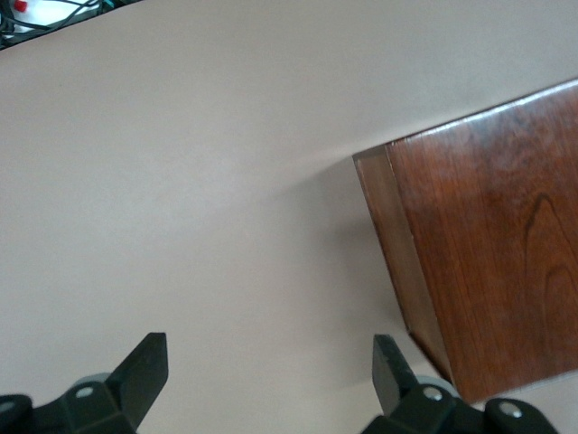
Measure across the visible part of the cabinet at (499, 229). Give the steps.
True size ~ 33.5 cm
Endpoints: (464, 117), (546, 377)
Apparent size = sqrt((546 - 464)**2 + (377 - 117)**2) = 273 px
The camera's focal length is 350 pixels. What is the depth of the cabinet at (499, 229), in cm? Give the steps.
Distance = focal length * true size / apparent size = 350 * 33.5 / 273 = 42.9 cm
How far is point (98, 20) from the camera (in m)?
0.582
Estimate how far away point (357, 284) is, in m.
0.637
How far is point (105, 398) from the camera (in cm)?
10.3
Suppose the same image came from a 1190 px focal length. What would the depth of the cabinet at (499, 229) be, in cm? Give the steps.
Distance = focal length * true size / apparent size = 1190 * 33.5 / 273 = 146.0 cm
